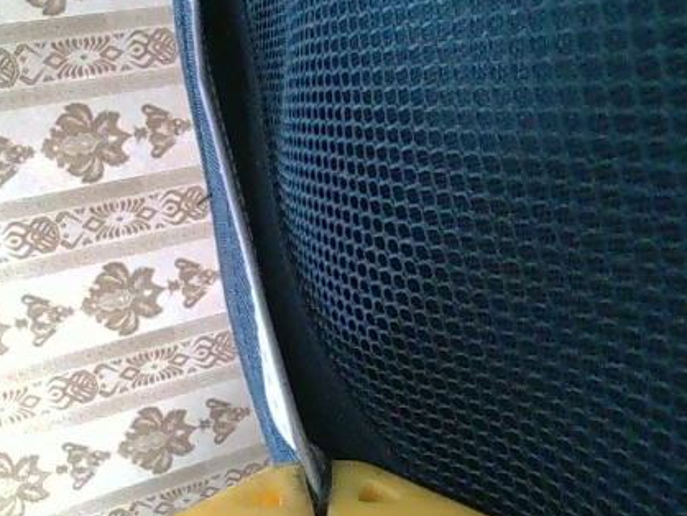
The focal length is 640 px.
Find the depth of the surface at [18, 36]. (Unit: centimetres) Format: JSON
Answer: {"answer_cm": 50.9}
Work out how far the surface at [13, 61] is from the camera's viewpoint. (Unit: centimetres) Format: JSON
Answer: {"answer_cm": 51.0}
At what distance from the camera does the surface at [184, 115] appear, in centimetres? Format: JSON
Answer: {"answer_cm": 57.2}
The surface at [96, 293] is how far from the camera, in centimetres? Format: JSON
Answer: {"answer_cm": 56.1}
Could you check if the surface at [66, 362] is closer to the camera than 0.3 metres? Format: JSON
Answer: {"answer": false}
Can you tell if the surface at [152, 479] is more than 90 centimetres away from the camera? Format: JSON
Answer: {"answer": false}
